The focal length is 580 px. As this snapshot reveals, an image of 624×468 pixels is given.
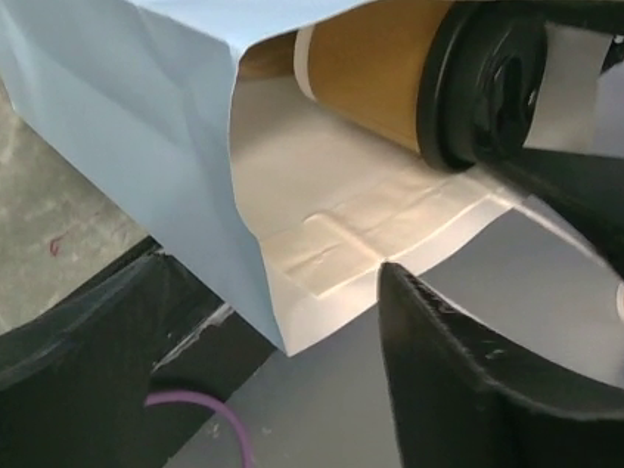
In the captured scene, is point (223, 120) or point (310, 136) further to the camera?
point (310, 136)

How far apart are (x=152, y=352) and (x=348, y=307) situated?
0.362 ft

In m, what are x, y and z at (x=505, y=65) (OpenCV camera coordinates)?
(0.083, -0.073, 0.247)

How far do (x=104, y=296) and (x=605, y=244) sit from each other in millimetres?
203

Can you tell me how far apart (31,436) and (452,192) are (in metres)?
0.23

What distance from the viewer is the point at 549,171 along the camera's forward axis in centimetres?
26.3

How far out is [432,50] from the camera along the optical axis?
23.5cm

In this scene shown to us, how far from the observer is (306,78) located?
0.978 ft

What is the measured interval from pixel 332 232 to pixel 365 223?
0.02 metres

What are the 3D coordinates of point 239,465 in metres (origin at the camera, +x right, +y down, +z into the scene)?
(-0.053, 0.170, 0.431)

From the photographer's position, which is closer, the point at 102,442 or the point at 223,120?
the point at 102,442

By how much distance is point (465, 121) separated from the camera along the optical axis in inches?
9.56

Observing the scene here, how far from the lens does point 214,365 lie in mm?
420

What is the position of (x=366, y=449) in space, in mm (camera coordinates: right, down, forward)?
(46, 181, 499)

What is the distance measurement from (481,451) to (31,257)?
351 millimetres

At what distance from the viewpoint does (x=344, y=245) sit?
0.820 ft

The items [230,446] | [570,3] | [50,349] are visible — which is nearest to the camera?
[50,349]

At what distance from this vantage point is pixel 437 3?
9.36 inches

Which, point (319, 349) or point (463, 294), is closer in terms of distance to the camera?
point (319, 349)

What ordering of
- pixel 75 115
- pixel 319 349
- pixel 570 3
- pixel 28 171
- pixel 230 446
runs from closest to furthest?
pixel 570 3 < pixel 75 115 < pixel 28 171 < pixel 230 446 < pixel 319 349

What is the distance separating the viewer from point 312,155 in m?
0.31

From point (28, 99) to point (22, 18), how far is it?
66mm

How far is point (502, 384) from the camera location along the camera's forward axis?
74 millimetres
